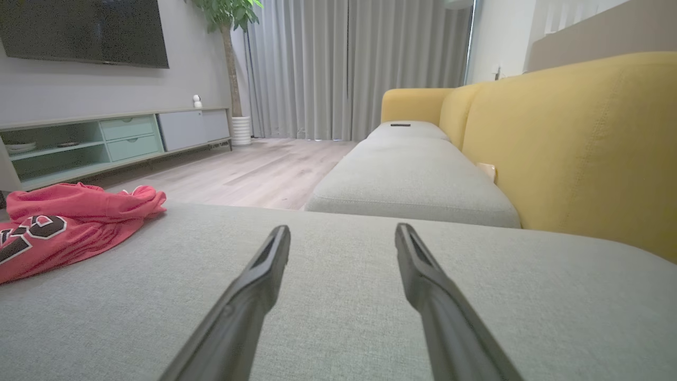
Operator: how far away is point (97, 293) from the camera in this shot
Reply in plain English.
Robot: Point (97, 293) appears at a camera distance of 292 millimetres.
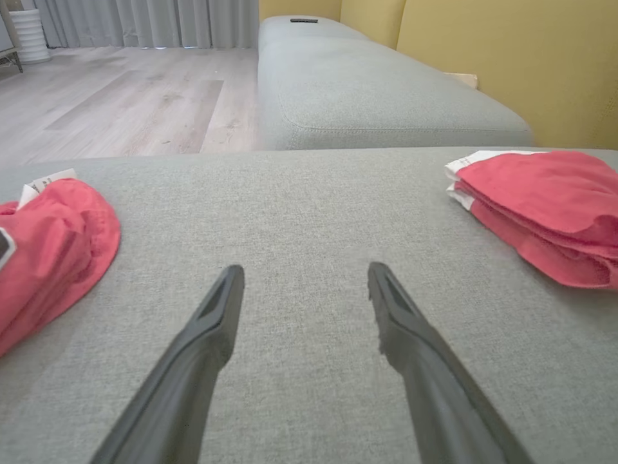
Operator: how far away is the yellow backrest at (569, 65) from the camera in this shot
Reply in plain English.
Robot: The yellow backrest at (569, 65) appears at a camera distance of 640 millimetres.
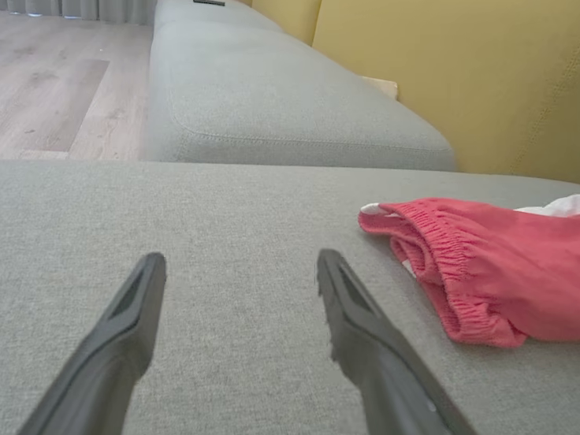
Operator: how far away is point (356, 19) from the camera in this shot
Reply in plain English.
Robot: Point (356, 19) appears at a camera distance of 1280 millimetres.
